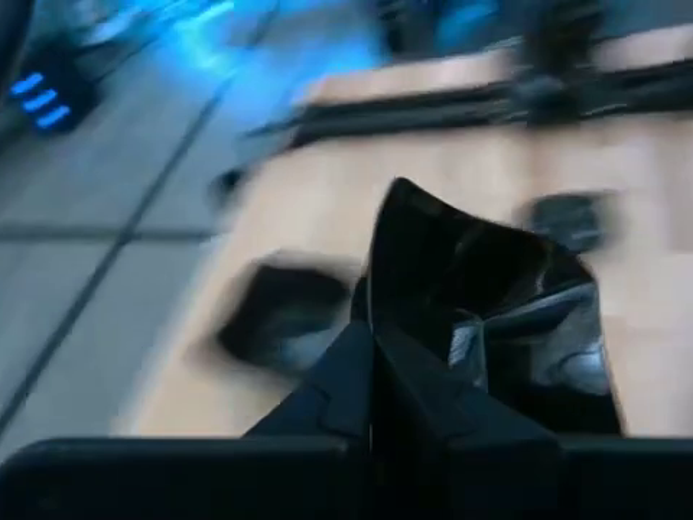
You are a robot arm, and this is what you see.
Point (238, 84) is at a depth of 2.854 m.
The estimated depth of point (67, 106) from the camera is 3.045 m.
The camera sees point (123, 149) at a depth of 2.713 m.
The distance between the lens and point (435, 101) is 0.677 m.
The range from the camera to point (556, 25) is 0.538 m.
